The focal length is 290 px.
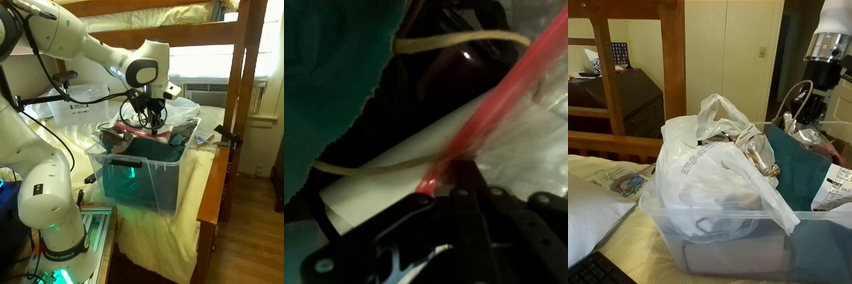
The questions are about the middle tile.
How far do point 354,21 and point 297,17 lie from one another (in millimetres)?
35

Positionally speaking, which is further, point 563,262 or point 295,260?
point 295,260

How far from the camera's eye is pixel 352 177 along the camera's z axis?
0.554ft

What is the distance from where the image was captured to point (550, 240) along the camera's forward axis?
0.09 metres

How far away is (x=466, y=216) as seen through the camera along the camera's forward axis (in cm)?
10.2

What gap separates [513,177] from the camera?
0.549 feet

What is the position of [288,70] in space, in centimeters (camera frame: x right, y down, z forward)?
(-8.7, -4.6, 18.0)

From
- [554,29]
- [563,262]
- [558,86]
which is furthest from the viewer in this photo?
[558,86]

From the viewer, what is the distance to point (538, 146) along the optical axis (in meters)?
0.16

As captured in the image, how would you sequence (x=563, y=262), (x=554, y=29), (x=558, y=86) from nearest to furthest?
(x=563, y=262), (x=554, y=29), (x=558, y=86)

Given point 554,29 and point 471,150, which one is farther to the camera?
point 471,150

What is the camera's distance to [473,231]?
9.4cm

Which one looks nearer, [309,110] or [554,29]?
[554,29]

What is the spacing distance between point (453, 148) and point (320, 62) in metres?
0.10

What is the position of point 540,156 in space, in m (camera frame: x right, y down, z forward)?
(0.063, 0.008, 0.163)

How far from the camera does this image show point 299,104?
0.17 m

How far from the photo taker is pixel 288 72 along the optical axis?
0.591ft

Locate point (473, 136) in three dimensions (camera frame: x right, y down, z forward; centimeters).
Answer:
(2.4, -0.3, 15.2)

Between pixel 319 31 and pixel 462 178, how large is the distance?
0.12 meters

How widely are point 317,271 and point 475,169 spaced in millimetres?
97

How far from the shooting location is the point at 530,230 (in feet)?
0.31

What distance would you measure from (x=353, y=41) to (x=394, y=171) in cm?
8.3
